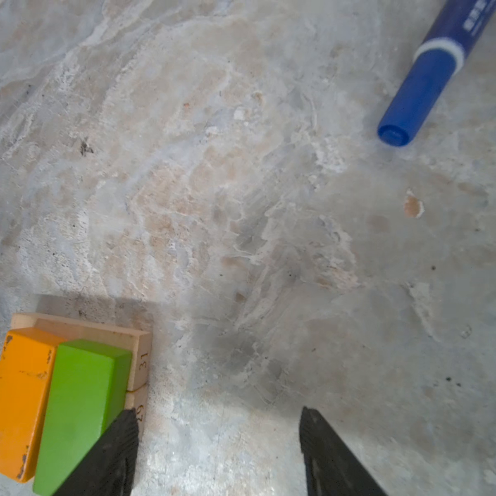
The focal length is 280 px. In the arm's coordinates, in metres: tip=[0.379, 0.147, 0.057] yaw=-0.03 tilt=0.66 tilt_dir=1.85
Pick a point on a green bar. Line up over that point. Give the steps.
Green bar: pixel (92, 366)
Spot straight below the gripper: (233, 392)
Gap right in the picture ≈ -0.056 m
Gap up in the picture ≈ 0.015 m
Picture right, in the arm's axes = (cos(yaw), sin(yaw)) = (cos(-0.03), sin(-0.03)) = (1.000, -0.030)
Picture up, in the arm's axes = (-sin(yaw), cos(yaw)) = (0.030, 1.000)
Move = gap right × picture right + gap up × picture up = -0.056 × (1.000, -0.030) + 0.015 × (0.030, 1.000) = (-0.056, 0.017) m
New position = tip + move = (0.379, 0.147) + (-0.056, 0.017) = (0.323, 0.164) m
Length of the move = √((-0.056)² + 0.017²) = 0.059 m
Lined up already (within 0.02 m)? 0.059 ≥ 0.02, so no
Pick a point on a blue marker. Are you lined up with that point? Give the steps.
Blue marker: pixel (453, 35)
Spot straight below the gripper: (233, 392)
Gap right in the picture ≈ 0.095 m
Gap up in the picture ≈ 0.137 m
Picture right, in the arm's axes = (cos(yaw), sin(yaw)) = (cos(-0.03), sin(-0.03)) = (1.000, -0.030)
Picture up, in the arm's axes = (-sin(yaw), cos(yaw)) = (0.030, 1.000)
Move = gap right × picture right + gap up × picture up = 0.095 × (1.000, -0.030) + 0.137 × (0.030, 1.000) = (0.099, 0.134) m
New position = tip + move = (0.379, 0.147) + (0.099, 0.134) = (0.478, 0.281) m
Length of the move = √(0.099² + 0.134²) = 0.167 m
Lined up (within 0.02 m)? 0.167 ≥ 0.02, so no
